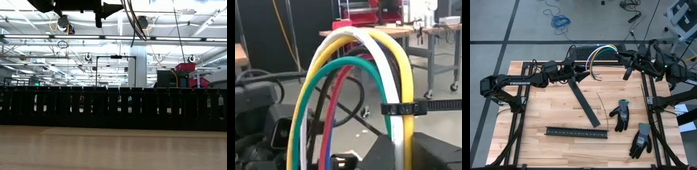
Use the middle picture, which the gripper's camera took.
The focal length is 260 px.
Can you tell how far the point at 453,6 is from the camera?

The point at 453,6 appears at a camera distance of 19.0 feet.

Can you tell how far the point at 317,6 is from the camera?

The point at 317,6 appears at a camera distance of 16.1 feet.

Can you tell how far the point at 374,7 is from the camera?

The point at 374,7 appears at a camera distance of 16.6 feet.

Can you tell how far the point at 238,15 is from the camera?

The point at 238,15 appears at a camera distance of 14.2 feet.

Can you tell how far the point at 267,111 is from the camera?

The point at 267,111 appears at a camera distance of 1.2 feet.

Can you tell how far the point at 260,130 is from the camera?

The point at 260,130 appears at a camera distance of 1.2 feet.

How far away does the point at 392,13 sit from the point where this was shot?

Along the camera's viewing axis, the point at 392,13 is 15.9 feet out.

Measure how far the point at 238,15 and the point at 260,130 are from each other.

The point at 238,15 and the point at 260,130 sit about 14.5 feet from each other.

